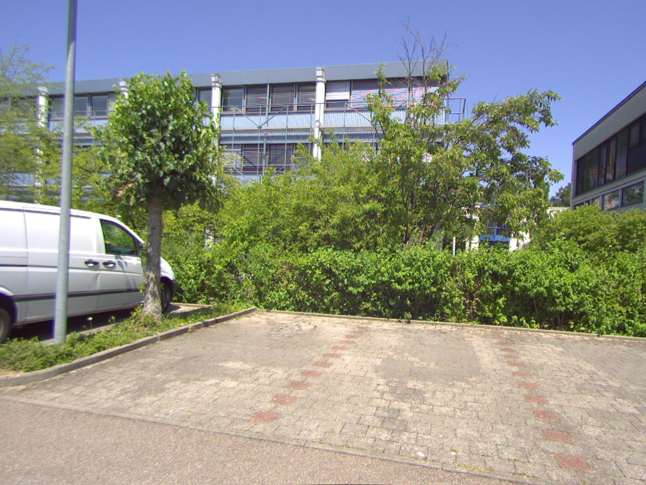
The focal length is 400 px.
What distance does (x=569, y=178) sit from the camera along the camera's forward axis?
93.7ft

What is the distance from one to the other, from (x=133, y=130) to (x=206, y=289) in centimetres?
418

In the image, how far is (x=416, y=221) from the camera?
29.6 ft

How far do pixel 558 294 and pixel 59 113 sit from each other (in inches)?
317

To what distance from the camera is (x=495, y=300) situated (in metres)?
7.57

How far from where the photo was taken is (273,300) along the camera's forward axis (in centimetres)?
880

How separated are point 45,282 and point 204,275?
145 inches

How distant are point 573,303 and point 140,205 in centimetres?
759

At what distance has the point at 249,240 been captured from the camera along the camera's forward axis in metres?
10.8

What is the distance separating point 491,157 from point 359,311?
5.71 metres

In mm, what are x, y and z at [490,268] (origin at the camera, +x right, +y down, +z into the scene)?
(3257, 496, 7542)

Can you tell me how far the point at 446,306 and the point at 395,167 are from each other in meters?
3.06

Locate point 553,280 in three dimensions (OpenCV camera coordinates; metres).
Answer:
(4.19, 0.66, 6.96)

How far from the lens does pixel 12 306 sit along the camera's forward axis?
5.42m

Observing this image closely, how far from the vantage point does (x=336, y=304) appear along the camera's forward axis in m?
8.65

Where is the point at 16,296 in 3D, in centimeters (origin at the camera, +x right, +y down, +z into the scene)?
(-401, 68, 549)

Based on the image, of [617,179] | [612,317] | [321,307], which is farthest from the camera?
[617,179]

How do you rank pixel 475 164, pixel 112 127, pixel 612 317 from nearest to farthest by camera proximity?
pixel 112 127 < pixel 612 317 < pixel 475 164

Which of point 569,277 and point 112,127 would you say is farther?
point 569,277

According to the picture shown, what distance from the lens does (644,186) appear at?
17556 millimetres

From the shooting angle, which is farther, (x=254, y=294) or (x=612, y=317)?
(x=254, y=294)

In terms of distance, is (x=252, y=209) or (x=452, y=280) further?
(x=252, y=209)

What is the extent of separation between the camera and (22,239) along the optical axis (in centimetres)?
561
